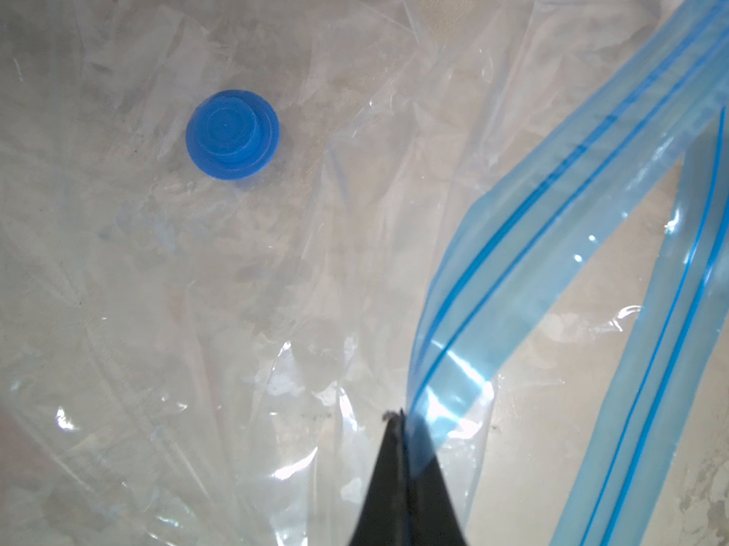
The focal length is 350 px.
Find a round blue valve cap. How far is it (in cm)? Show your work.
Location: (233, 127)
Opposite edges: (212, 176), (253, 93)
Size in the image = sqrt((253 - 212)**2 + (176 - 93)**2) = 93 px
Real size ~ 5.5 cm
Distance = focal length * real size / size in the image = 350 * 5.5 / 93 = 20.7 cm
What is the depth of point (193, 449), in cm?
21.7
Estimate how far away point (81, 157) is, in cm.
19.8
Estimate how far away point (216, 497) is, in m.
0.221
